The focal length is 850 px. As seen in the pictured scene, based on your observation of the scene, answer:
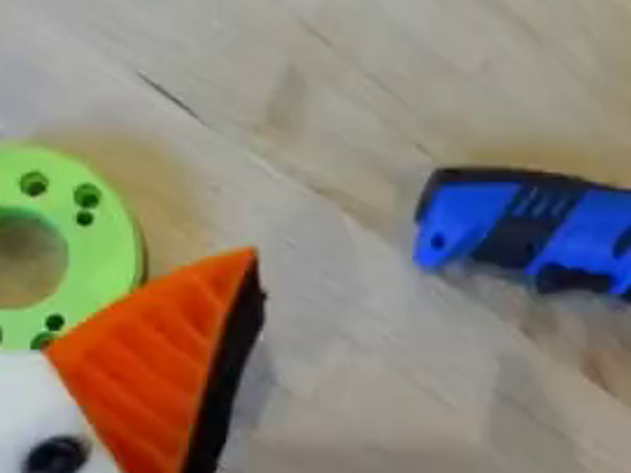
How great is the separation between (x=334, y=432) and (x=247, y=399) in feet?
0.12

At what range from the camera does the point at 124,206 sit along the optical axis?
340mm

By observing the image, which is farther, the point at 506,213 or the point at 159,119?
the point at 159,119

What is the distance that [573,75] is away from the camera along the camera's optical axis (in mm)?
416

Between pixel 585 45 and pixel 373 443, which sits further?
pixel 585 45

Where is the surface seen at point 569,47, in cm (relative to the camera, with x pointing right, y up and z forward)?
(12.8, 9.6, 41.9)

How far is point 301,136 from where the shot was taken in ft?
1.25

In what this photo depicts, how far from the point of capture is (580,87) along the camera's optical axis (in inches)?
16.31

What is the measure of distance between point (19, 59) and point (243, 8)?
95 mm

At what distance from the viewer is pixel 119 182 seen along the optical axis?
361 mm

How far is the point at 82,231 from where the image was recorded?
13.15 inches

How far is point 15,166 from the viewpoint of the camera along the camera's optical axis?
0.34 metres

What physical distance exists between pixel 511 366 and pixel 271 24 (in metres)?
0.19

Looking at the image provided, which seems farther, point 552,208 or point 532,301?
point 532,301

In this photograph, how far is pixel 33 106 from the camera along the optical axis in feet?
1.19

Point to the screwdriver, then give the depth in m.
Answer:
(583, 236), 0.332 m

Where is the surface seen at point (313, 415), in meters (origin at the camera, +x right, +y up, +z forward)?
(0.000, -0.073, 0.352)

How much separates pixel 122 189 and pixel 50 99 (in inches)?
1.84
